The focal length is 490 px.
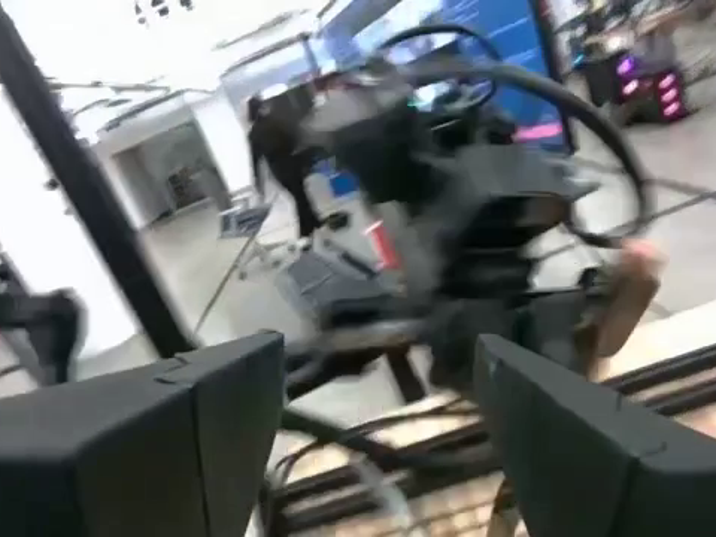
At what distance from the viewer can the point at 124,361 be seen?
154.63 inches

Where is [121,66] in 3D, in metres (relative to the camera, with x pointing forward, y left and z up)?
(4.675, 2.343, 2.000)

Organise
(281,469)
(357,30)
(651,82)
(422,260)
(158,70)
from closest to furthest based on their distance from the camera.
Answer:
(422,260) → (281,469) → (357,30) → (651,82) → (158,70)

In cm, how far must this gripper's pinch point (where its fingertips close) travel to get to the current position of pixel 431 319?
14.7

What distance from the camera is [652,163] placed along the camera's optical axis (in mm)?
3730

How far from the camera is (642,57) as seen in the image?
4.285m

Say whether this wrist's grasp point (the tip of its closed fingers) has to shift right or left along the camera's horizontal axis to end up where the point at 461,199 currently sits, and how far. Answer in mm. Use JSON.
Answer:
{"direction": "right", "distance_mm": 47}

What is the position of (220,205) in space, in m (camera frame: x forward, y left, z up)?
(5.493, 1.585, 0.725)

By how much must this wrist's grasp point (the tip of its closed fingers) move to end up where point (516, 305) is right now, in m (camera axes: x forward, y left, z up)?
(0.141, -0.075, 0.000)

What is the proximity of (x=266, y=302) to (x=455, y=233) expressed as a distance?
3.381ft

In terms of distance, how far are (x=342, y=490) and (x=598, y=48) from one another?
501.6 cm

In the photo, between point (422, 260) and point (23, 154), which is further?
point (23, 154)

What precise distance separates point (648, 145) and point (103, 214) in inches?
182.58

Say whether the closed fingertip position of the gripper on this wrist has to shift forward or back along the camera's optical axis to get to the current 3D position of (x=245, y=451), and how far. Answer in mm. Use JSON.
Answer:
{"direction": "back", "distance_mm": 33}

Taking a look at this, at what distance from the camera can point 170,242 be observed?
5696mm

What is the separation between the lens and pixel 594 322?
0.274 meters

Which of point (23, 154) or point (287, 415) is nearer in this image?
point (287, 415)

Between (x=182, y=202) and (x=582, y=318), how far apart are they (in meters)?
5.640

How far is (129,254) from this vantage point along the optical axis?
48.4 cm

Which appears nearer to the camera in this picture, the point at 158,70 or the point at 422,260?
the point at 422,260

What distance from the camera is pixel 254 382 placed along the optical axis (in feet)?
0.270

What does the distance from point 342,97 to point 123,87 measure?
531.0 cm

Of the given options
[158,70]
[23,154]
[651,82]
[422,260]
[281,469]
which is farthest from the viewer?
[158,70]

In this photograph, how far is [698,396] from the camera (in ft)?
1.924

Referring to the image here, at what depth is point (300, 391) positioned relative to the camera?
862 mm

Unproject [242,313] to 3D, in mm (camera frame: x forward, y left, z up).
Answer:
(1225, 296, -116)

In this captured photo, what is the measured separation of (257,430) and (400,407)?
71.2cm
